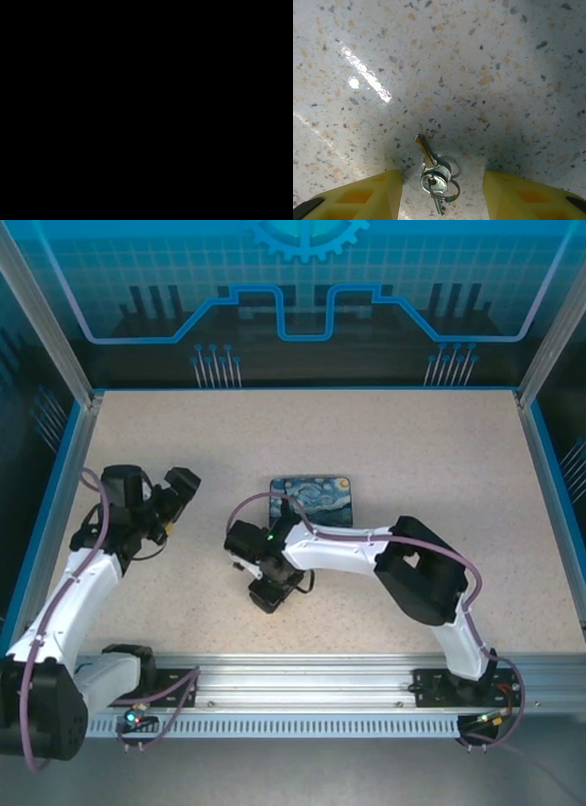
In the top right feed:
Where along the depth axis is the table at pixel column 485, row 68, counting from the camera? The camera is 7.2 cm from the table at pixel column 485, row 68.
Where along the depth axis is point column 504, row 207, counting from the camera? The camera is 6.6 cm from point column 504, row 207.
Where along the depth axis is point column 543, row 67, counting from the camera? The camera is 7.1 cm from point column 543, row 67.
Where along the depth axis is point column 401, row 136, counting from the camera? The camera is 8.5 cm from point column 401, row 136.
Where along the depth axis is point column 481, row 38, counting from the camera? The camera is 6.9 cm from point column 481, row 38.
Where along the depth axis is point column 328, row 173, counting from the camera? The camera is 9.5 cm from point column 328, row 173.
